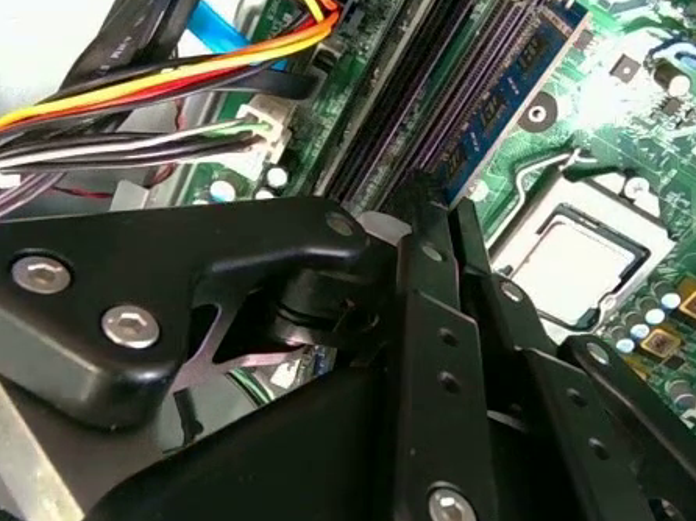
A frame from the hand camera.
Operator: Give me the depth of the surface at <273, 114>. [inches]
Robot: 6.4in.
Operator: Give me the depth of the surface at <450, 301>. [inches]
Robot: 4.4in.
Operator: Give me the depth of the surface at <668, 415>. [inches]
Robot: 4.2in.
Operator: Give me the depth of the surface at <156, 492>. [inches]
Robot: 2.5in.
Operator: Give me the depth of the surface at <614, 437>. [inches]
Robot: 3.5in.
